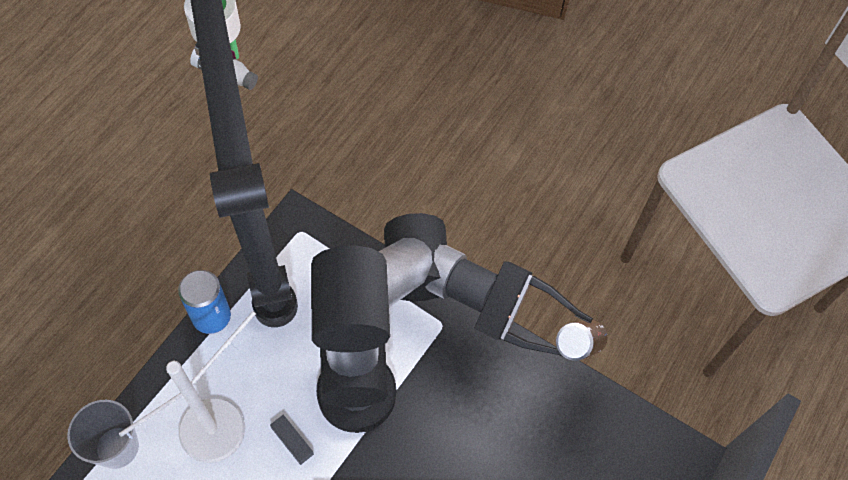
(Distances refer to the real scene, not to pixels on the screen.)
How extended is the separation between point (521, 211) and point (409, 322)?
3.751 ft

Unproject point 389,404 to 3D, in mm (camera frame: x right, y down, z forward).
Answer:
(-55, 264, 1529)

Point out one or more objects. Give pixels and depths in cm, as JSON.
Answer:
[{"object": "can", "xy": [204, 301], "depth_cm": 150.8}, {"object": "cup", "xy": [102, 435], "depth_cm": 139.4}]

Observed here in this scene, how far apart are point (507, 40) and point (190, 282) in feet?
5.72

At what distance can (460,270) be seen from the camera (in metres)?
1.45

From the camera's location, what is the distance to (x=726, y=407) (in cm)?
246.3

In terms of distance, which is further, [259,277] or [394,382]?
[394,382]

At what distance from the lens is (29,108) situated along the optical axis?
282.9 centimetres

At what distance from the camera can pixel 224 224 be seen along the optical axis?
2668 mm

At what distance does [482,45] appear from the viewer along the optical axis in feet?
9.78

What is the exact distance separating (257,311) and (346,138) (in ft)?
4.21

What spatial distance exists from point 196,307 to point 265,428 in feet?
0.74

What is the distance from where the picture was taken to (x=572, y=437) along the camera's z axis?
1.55 meters

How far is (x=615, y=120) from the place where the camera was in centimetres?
286.4

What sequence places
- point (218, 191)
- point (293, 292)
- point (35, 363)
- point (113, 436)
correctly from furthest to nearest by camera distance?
point (35, 363) → point (293, 292) → point (113, 436) → point (218, 191)

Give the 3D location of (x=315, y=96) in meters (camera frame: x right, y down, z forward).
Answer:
(-0.328, -0.433, 2.875)

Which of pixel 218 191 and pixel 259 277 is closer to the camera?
pixel 218 191

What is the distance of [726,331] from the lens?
100.79 inches
